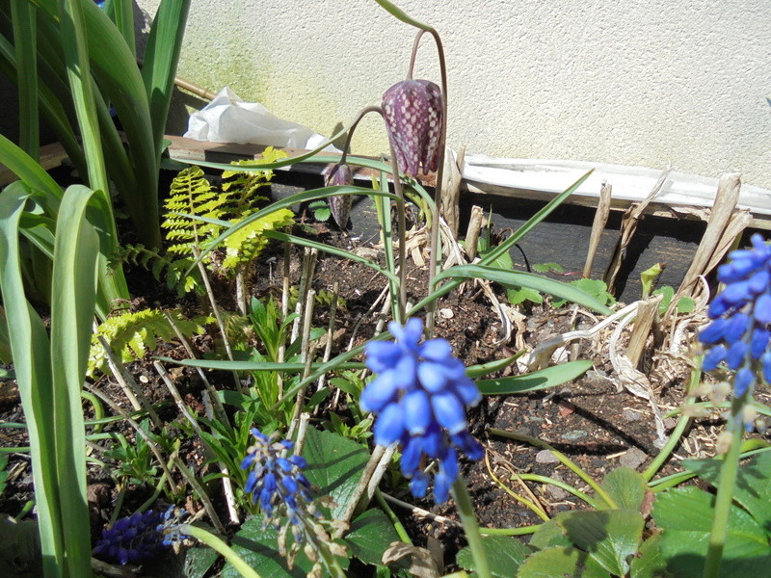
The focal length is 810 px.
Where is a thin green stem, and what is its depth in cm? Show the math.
Pixel: (561, 459)
Endpoints: (491, 428), (618, 506)
Size in the image = √((618 − 491)² + (506 − 428)²) = 149 px
True size ≈ 9.6 cm
Depth = focal length × true size / size in the image = 810 × 9.6 / 149 = 52.2 cm
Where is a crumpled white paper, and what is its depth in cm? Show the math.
Pixel: (249, 125)
Endpoints: (191, 116), (337, 150)
Size in the image = √((337 − 191)² + (150 − 116)²) = 150 px
True size ≈ 15.3 cm
Depth = focal length × true size / size in the image = 810 × 15.3 / 150 = 82.6 cm
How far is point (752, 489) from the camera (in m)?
0.401
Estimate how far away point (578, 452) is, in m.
0.554
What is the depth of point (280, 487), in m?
0.360
